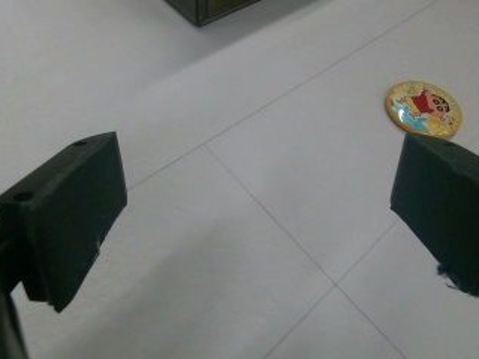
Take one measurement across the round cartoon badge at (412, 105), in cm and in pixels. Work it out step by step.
Physical span ≈ 4.3 cm
Opposite edges: (386, 101), (461, 115)
Span in pixels = √((461 − 386)² + (115 − 101)²) = 76 px
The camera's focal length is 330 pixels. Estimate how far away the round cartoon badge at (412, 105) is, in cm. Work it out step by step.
Distance from the camera = focal length × physical span ÷ span in pixels = 330 × 4.3 ÷ 76 = 18.7 cm
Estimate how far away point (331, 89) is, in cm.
19.9
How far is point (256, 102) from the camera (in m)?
0.19
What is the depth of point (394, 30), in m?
0.24
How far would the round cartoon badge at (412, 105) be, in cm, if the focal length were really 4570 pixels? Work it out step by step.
Distance from the camera = focal length × physical span ÷ span in pixels = 4570 × 4.3 ÷ 76 = 258.6 cm
